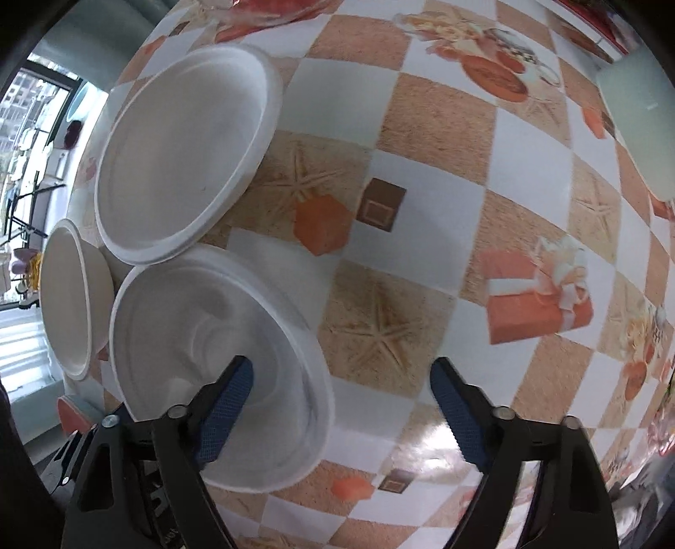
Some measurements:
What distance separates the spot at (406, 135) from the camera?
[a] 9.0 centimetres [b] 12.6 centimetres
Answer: [b]
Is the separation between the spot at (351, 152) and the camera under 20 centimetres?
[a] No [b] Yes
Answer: [b]
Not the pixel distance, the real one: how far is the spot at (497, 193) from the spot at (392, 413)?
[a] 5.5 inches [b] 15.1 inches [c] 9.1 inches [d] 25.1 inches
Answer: [a]
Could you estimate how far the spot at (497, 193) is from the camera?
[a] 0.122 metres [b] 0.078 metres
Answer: [a]
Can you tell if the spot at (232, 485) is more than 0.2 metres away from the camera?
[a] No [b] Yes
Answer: [a]
